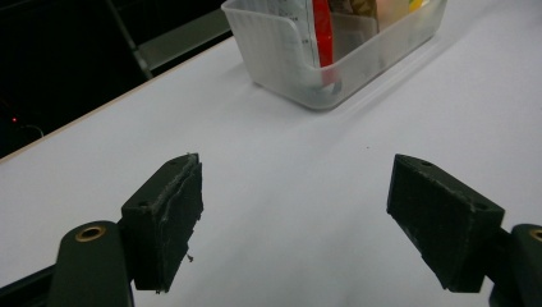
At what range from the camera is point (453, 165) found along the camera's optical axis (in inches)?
7.97

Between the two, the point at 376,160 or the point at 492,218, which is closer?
the point at 492,218

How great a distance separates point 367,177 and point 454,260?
14.1 cm

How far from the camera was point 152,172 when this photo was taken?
264mm

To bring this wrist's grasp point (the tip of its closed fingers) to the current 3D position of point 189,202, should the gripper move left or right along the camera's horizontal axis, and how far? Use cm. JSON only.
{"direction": "left", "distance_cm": 3.5}

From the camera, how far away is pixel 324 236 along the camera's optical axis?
0.18 meters

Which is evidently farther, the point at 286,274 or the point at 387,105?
the point at 387,105

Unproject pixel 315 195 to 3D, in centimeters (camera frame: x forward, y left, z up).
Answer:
(20.8, -3.3, -3.1)

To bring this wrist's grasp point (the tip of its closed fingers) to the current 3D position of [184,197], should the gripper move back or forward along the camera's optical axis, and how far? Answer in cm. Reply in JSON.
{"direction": "back", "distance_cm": 3.0}

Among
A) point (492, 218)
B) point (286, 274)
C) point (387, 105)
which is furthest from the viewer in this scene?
point (387, 105)

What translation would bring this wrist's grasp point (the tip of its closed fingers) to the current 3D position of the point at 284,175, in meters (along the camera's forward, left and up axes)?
(0.114, -0.001, -0.011)

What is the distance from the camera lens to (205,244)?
0.644ft

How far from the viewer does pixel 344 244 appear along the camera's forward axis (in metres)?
0.18

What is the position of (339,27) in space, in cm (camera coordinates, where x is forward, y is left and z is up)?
(29.5, -7.3, 13.5)

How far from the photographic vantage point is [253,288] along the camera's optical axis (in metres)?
0.17

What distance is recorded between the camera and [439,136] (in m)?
0.23

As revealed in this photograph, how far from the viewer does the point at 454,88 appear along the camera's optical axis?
0.26 metres

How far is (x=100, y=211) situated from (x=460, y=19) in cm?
47.0

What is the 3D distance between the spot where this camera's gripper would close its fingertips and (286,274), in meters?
0.09

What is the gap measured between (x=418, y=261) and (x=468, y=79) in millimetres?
203

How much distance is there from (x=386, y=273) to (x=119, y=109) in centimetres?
36.3

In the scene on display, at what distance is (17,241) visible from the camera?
0.24 m

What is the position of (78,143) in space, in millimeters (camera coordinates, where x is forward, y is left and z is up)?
(328, 229, 12)

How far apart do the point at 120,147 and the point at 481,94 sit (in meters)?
0.36

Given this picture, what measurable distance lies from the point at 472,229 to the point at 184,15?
76.77 inches

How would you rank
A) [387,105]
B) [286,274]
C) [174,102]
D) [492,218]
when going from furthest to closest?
[174,102] → [387,105] → [286,274] → [492,218]

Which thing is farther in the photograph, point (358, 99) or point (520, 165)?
point (358, 99)
